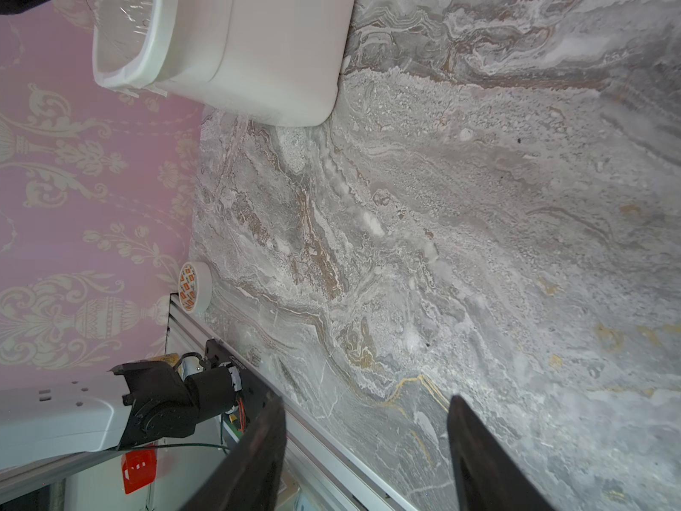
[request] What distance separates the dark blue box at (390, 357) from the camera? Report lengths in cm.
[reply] Not in the image.
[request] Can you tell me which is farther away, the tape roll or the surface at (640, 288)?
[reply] The tape roll.
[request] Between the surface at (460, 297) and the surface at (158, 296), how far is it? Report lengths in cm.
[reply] 66.4 cm.
